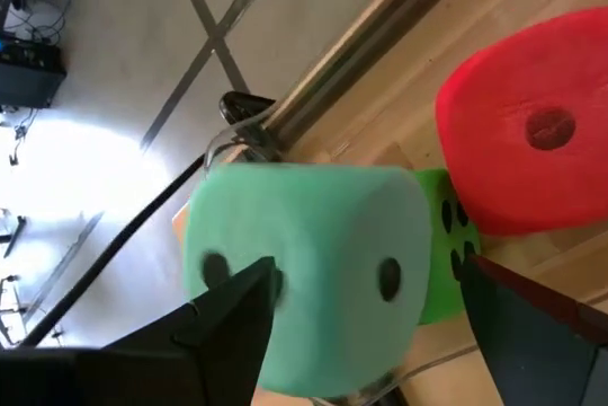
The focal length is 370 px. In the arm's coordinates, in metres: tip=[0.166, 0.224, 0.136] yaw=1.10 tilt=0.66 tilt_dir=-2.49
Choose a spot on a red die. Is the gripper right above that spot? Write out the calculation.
Red die: pixel (565, 124)
Where the gripper would land: (430, 245)
Offset right in the picture ~ 0.044 m
Offset up in the picture ~ 0.047 m
Picture right, in the arm's axes = (cos(yaw), sin(yaw)) = (cos(1.10), sin(1.10)) = (0.454, 0.891)
Picture up, in the arm's axes = (-sin(yaw), cos(yaw)) = (-0.891, 0.454)
Move = offset right * picture right + offset up * picture up = 0.044 * (0.454, 0.891) + 0.047 * (-0.891, 0.454) = (-0.022, 0.061) m
Target = tip + move = (0.166, 0.224) + (-0.022, 0.061) = (0.144, 0.285) m
Distance to move = sqrt((-0.022)**2 + 0.061**2) = 0.065 m
Lined up (within 0.02 m)? 0.065 >= 0.02, so no
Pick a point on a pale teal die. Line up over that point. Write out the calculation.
Pale teal die: pixel (311, 259)
Where the gripper would land: (430, 245)
Offset right in the picture ~ -0.017 m
Offset up in the picture ~ 0.003 m
Picture right, in the arm's axes = (cos(yaw), sin(yaw)) = (cos(1.10), sin(1.10)) = (0.454, 0.891)
Picture up, in the arm's axes = (-sin(yaw), cos(yaw)) = (-0.891, 0.454)
Move = offset right * picture right + offset up * picture up = -0.017 * (0.454, 0.891) + 0.003 * (-0.891, 0.454) = (-0.010, -0.014) m
Target = tip + move = (0.166, 0.224) + (-0.010, -0.014) = (0.156, 0.210) m
Distance to move = sqrt((-0.010)**2 + (-0.014)**2) = 0.017 m
Lined up before moving (within 0.02 m)? 0.017 < 0.02, so yes
